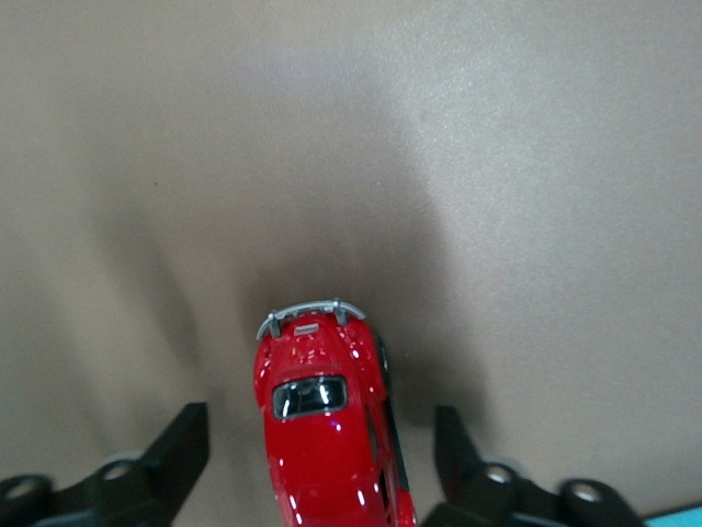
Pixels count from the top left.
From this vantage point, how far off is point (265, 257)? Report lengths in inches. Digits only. 6.0
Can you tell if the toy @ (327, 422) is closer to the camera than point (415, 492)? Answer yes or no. yes
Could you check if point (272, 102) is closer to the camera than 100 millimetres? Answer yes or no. no
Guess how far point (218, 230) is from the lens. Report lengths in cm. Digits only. 15.3
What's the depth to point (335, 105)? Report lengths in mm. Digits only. 143
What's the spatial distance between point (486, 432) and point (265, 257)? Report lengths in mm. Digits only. 105
